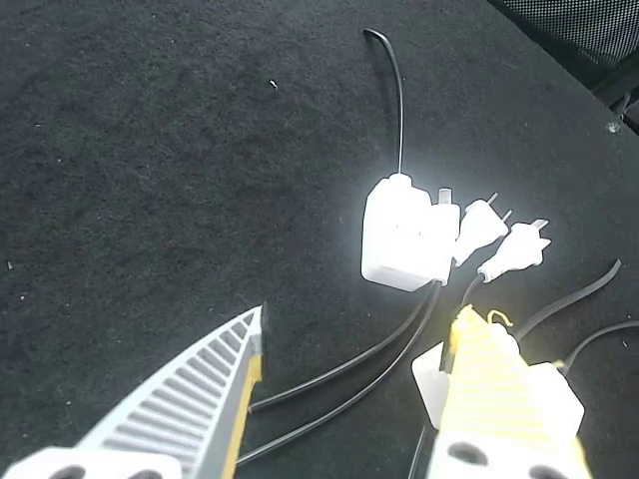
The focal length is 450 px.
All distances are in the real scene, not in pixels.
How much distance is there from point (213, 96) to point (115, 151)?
58 mm

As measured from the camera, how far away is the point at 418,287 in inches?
8.32

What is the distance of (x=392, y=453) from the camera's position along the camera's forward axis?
181 mm

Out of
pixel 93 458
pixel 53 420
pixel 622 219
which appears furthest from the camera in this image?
pixel 622 219

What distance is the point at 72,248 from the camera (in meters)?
0.172

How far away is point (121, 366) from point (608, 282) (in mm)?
272

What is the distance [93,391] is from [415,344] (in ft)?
0.432

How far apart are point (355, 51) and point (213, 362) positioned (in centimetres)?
23.9

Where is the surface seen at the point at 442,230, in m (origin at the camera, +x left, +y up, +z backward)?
(-0.064, 0.002, -0.216)

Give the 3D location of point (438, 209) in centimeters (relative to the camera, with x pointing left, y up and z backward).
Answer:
(-6.3, 1.2, -22.1)

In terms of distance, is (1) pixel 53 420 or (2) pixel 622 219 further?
(2) pixel 622 219

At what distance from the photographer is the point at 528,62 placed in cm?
35.7

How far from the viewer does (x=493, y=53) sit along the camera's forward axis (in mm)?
342

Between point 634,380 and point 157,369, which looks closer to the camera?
point 157,369

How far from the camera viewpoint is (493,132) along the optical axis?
30.0 centimetres

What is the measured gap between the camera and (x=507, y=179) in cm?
28.3

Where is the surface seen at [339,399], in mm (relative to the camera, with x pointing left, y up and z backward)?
(-13, -67, -183)

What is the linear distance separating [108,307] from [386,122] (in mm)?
180

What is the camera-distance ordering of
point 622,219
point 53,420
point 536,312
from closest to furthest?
1. point 53,420
2. point 536,312
3. point 622,219

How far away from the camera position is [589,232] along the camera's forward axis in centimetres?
28.9

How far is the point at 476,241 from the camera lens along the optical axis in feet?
0.776

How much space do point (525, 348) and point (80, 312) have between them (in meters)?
0.204
